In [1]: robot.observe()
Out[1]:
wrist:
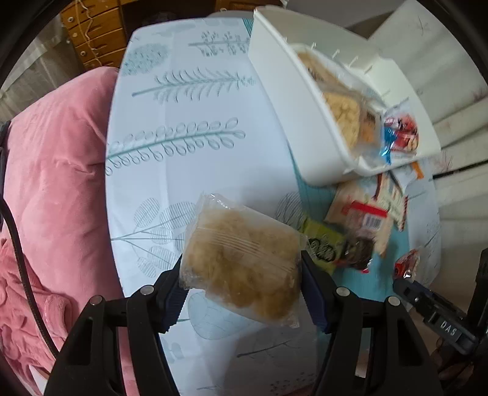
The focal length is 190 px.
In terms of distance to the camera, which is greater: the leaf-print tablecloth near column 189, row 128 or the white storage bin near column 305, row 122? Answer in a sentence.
The leaf-print tablecloth lies farther out.
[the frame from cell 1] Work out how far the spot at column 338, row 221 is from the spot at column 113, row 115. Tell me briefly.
About 30.0 centimeters.
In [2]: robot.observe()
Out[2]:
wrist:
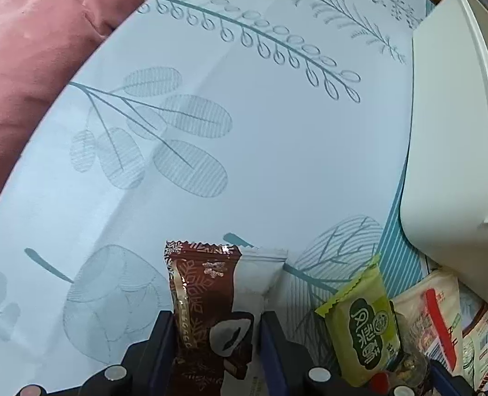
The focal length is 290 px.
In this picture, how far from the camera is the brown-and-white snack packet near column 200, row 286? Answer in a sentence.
It's roughly 10.3 centimeters from the lens.
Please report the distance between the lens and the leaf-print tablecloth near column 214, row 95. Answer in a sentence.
It's 15.4 centimeters away.
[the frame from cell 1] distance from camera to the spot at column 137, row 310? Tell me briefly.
6.0 centimeters.
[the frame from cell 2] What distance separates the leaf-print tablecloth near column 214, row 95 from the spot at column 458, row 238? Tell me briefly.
Roughly 15.3 centimeters in a straight line.
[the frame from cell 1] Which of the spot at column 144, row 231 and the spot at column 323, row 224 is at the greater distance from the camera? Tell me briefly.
The spot at column 323, row 224, by depth.
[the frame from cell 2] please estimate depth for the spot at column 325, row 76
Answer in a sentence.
I'd say 17.7 centimeters.
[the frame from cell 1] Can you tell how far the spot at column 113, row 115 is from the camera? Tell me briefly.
17.1 centimeters, roughly.
